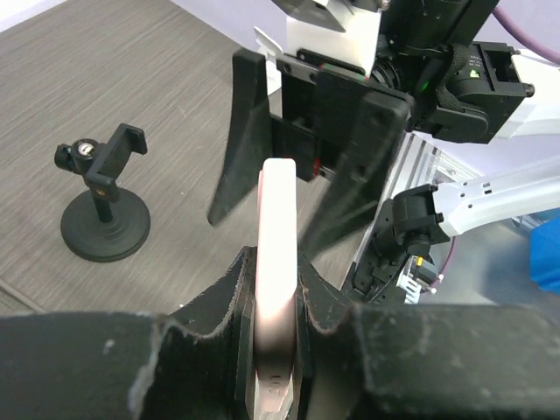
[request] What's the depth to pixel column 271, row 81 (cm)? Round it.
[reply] Somewhere near 69 cm.
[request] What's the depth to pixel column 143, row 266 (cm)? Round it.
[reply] Somewhere near 46 cm.
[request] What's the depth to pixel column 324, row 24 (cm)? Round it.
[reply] Somewhere near 19 cm.
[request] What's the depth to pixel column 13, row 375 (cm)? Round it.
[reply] Somewhere near 3 cm.
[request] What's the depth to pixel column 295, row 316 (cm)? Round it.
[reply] Somewhere near 9 cm.
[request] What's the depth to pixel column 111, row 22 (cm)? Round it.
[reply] Somewhere near 65 cm.
